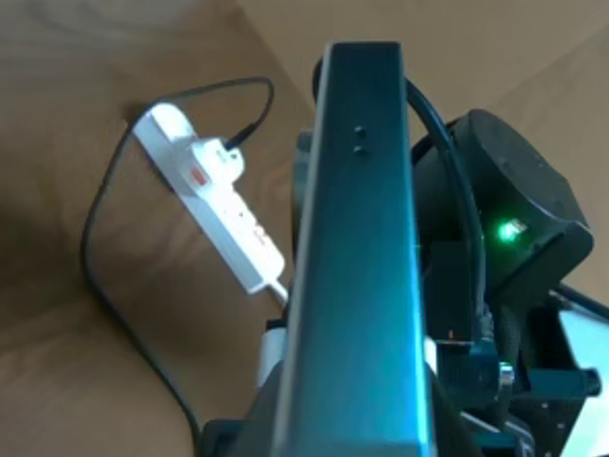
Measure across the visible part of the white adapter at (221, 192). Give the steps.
Real size ≈ 20.5 cm
Edge pixels: (159, 105), (279, 272)
Size in the image = √((279 - 159)² + (272 - 105)²) = 206 px
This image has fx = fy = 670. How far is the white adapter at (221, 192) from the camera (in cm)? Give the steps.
Depth = focal length × real size / size in the image = 670 × 20.5 / 206 = 66.7 cm
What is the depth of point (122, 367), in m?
0.480
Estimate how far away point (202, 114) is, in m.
0.787
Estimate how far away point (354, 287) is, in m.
0.080
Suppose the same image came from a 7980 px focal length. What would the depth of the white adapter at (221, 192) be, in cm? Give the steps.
Depth = focal length × real size / size in the image = 7980 × 20.5 / 206 = 794.1 cm
